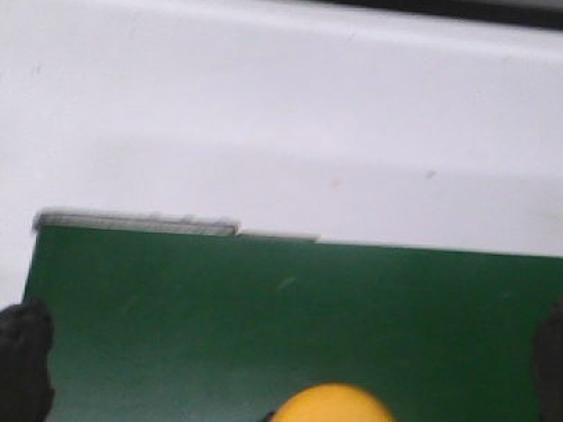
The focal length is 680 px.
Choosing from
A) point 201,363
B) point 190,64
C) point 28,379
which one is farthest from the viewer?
point 190,64

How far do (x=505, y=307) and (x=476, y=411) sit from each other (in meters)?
0.043

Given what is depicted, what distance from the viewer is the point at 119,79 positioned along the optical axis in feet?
1.222

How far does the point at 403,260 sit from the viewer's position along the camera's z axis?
0.895 feet

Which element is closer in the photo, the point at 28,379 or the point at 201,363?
the point at 28,379

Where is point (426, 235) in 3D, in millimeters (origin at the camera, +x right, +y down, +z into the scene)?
(76, 13, 353)

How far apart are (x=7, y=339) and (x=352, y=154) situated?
288 mm

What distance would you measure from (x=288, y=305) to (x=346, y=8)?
0.221 meters

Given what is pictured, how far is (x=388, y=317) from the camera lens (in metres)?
0.264

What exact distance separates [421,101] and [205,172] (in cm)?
13.2

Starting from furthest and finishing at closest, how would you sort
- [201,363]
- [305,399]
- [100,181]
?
[100,181] > [201,363] > [305,399]

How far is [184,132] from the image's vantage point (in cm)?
36.4

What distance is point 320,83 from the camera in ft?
1.266

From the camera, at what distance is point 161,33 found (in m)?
0.387

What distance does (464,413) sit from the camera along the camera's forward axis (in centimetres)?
25.3

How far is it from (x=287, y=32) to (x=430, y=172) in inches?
4.66

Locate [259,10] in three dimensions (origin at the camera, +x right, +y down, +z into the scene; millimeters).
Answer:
(-13, -119, 401)

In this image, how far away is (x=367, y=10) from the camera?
16.18 inches

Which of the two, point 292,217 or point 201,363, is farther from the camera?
point 292,217

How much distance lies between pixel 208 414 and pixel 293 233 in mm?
123

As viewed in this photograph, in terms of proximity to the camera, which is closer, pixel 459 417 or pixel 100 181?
pixel 459 417

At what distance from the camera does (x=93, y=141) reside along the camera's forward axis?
0.355 meters

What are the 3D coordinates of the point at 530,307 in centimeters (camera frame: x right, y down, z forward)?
(10.0, 3.9, 27.1)
